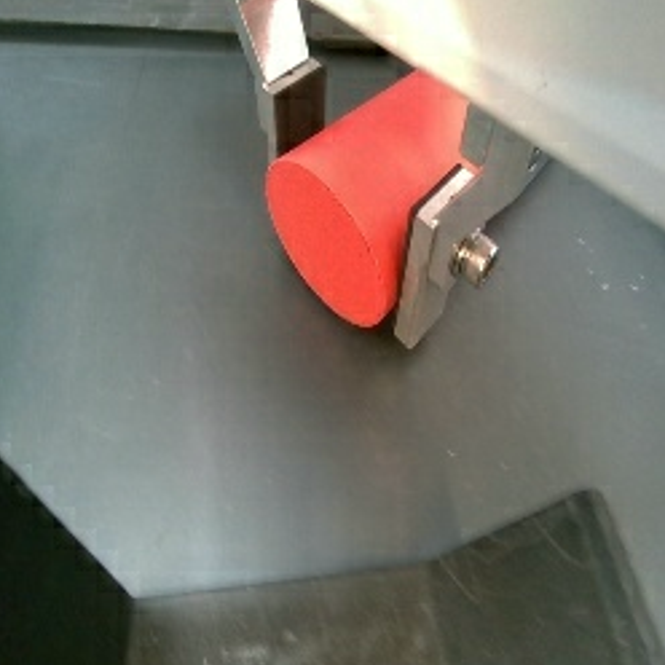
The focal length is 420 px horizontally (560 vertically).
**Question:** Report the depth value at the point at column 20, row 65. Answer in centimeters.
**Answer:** I'd say 20.3 cm.

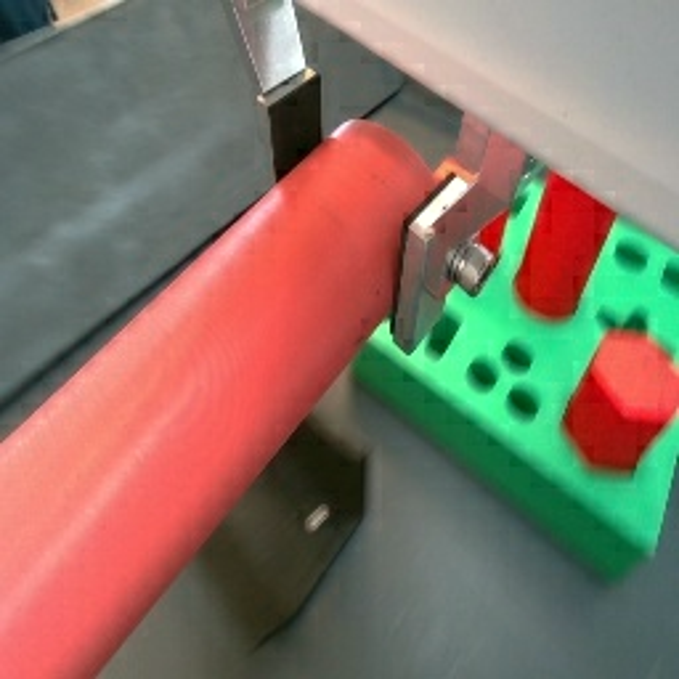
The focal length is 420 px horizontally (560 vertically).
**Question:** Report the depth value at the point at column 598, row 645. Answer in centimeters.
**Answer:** I'd say 26.5 cm.

